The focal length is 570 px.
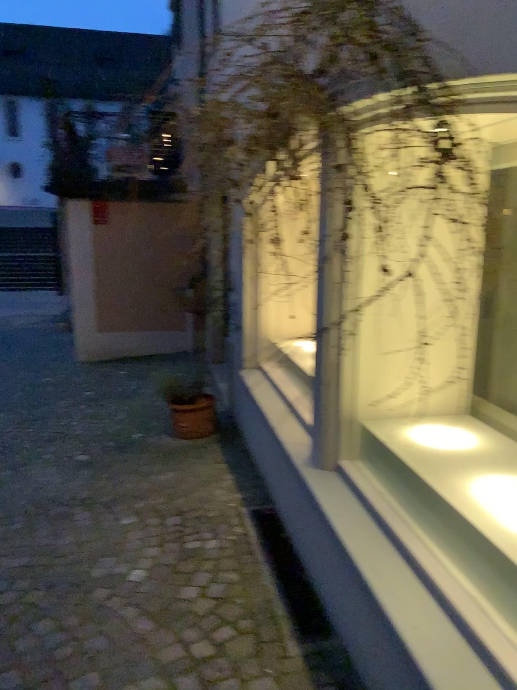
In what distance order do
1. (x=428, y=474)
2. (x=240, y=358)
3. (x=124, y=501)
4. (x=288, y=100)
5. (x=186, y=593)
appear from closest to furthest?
1. (x=288, y=100)
2. (x=428, y=474)
3. (x=186, y=593)
4. (x=124, y=501)
5. (x=240, y=358)

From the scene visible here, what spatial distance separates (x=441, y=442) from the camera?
2.06m

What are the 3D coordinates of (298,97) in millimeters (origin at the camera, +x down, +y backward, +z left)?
(-673, -1603, -116)

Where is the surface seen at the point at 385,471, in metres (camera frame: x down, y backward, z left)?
(0.46, -1.97, -0.44)

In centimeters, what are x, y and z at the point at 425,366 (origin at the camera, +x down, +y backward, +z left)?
(12, -234, -69)

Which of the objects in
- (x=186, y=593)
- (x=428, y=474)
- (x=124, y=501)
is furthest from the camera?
(x=124, y=501)

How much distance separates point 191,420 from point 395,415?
2242mm

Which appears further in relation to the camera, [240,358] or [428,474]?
[240,358]

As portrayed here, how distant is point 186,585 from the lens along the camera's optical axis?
236 cm

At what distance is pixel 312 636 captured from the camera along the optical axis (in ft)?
6.59

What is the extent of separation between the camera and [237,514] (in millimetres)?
2988

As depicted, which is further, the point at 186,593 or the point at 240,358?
the point at 240,358

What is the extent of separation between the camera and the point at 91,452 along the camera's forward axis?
13.7ft

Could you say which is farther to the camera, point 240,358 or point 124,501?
point 240,358

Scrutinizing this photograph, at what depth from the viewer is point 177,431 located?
4297 millimetres

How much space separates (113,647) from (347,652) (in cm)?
82

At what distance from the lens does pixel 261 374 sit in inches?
139

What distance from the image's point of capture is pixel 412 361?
2314 millimetres

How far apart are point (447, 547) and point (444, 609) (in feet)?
0.69

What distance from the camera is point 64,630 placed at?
2.13m

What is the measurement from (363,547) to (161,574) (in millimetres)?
1069

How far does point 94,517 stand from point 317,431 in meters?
1.48

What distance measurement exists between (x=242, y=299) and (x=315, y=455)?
170 cm
